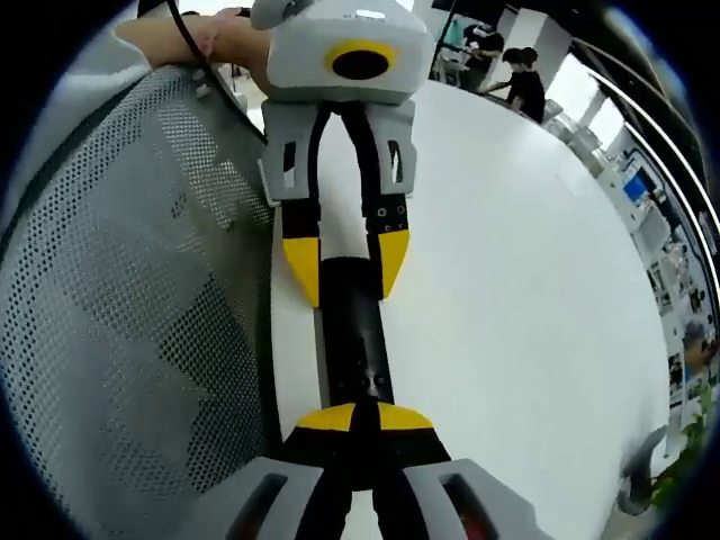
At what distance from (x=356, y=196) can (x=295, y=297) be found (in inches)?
4.52

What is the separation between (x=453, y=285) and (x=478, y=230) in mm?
81

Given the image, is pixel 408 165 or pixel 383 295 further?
pixel 383 295

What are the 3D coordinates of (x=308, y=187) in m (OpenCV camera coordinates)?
(-0.029, -0.056, 0.123)

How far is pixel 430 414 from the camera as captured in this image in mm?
139

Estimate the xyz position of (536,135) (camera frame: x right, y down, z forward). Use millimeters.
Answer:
(571, -496, 492)

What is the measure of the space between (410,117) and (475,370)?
7.04 inches

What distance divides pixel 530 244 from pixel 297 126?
0.271 metres

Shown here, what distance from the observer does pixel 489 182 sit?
0.268 meters

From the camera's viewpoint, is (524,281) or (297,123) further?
(524,281)

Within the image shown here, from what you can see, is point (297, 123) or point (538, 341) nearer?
point (297, 123)

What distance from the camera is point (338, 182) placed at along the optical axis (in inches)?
8.59

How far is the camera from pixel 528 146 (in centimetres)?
39.9

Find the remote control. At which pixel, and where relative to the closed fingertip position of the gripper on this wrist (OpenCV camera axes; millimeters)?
(353, 326), offset (-16, -31, 17)

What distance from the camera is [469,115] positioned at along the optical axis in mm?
398

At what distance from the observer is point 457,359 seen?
159 millimetres

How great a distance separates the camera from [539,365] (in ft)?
0.541

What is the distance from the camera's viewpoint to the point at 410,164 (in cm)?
12.7
